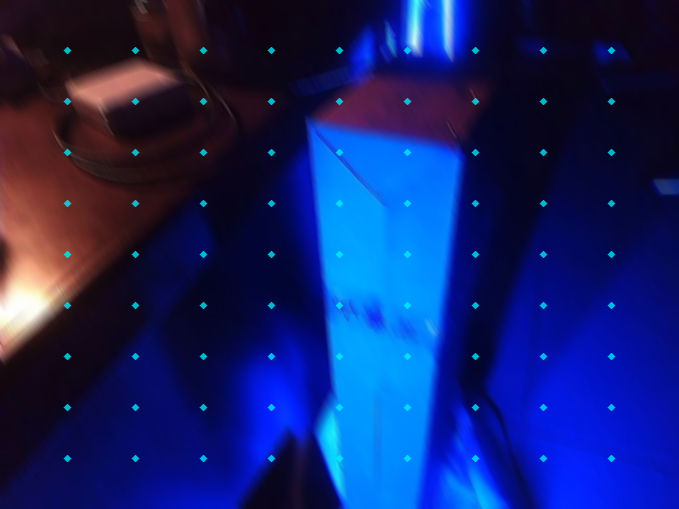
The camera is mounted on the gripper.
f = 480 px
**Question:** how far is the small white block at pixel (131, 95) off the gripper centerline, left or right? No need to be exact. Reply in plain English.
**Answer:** From here, 7 in left.

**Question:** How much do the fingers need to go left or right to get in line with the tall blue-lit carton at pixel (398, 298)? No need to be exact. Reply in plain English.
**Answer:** 2 in right.

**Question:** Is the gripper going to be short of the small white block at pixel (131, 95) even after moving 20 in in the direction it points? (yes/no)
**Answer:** no

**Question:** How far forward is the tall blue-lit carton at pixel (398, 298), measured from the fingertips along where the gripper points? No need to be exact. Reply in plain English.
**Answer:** Approximately 11 in.

